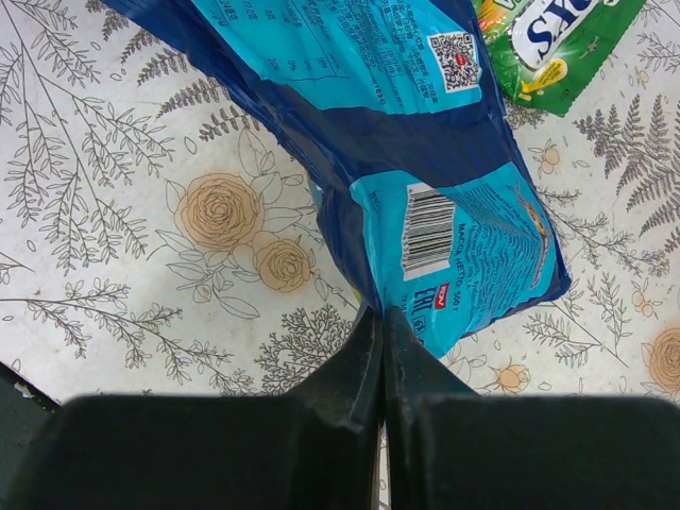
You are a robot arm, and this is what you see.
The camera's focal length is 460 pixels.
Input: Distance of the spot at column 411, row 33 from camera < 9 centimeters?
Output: No
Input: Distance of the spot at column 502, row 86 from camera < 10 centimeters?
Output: No
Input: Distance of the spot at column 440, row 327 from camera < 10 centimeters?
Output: No
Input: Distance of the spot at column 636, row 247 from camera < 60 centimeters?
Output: Yes
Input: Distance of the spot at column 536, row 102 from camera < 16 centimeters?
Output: No
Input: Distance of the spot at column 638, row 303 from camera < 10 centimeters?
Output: No
